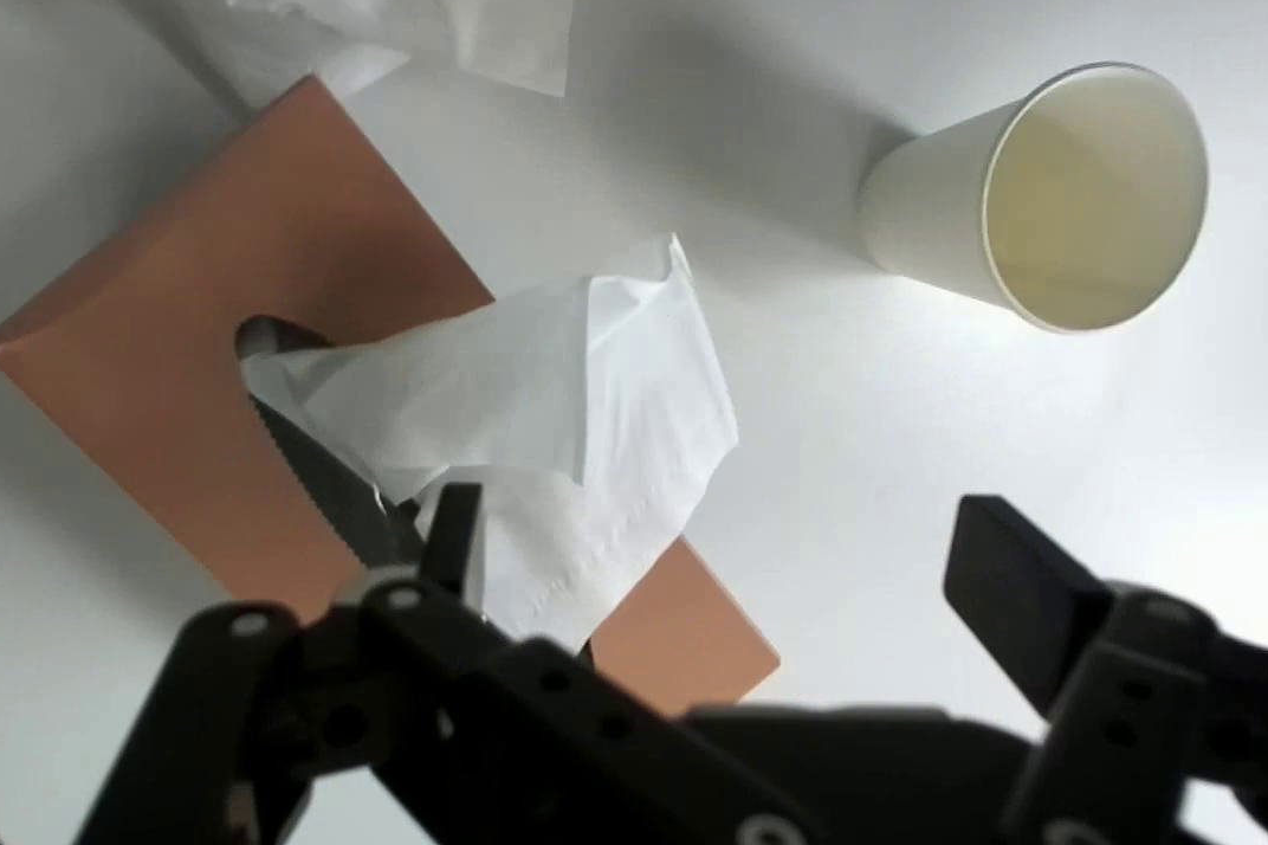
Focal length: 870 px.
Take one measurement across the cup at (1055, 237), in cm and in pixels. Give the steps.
Real span ≈ 8.7 cm
Edges: (998, 108), (1096, 328)
Span in the image = √((1096 - 998)² + (328 - 108)²) = 241 px
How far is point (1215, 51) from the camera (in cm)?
40.1
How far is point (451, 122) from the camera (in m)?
0.351
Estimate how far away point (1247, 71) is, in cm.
40.5
